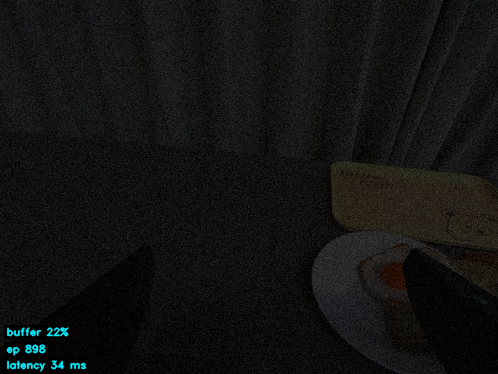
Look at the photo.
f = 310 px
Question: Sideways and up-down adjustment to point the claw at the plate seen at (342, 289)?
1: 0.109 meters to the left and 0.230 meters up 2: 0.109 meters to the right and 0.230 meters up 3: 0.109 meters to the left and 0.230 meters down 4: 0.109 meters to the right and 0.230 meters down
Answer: 4

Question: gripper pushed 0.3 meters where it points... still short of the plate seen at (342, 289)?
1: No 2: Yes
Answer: 1

